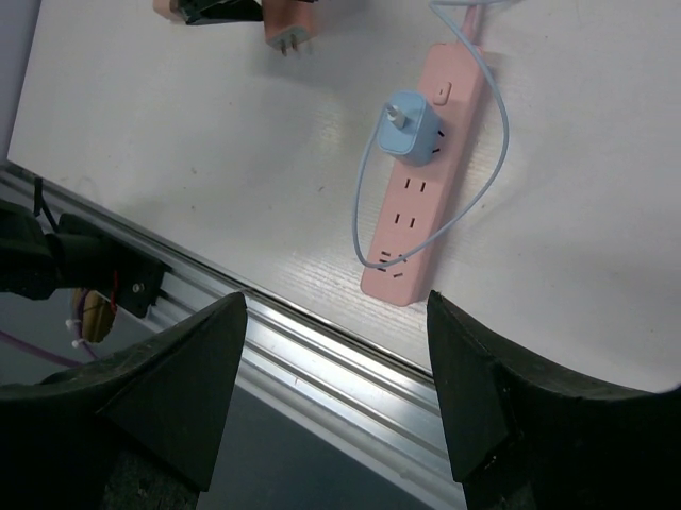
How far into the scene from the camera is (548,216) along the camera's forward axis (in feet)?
0.991

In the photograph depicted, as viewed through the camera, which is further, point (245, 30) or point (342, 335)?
point (245, 30)

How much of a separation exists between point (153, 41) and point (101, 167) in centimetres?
17.0

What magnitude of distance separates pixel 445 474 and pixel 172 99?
47.4cm

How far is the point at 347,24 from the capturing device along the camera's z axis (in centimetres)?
38.1

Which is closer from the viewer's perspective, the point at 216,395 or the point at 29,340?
the point at 216,395

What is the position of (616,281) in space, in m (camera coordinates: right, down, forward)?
(0.182, 0.019, 0.282)

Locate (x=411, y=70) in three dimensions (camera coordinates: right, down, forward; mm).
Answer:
(53, -155, 352)

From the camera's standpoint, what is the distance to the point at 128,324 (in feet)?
1.636

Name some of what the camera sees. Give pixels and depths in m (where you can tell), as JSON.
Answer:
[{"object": "thin blue cable", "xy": [356, 203]}, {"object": "strip", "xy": [420, 203], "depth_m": 0.316}, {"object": "blue plug", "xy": [414, 126], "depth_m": 0.275}]

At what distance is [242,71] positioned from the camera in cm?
43.4

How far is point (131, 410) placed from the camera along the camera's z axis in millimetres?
74

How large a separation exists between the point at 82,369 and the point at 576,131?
32.3cm

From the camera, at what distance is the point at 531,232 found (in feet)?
1.007

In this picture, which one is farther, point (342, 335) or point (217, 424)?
point (342, 335)

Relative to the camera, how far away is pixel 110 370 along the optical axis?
0.081 metres

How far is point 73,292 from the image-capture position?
21.19 inches

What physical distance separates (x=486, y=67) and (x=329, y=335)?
25.3cm
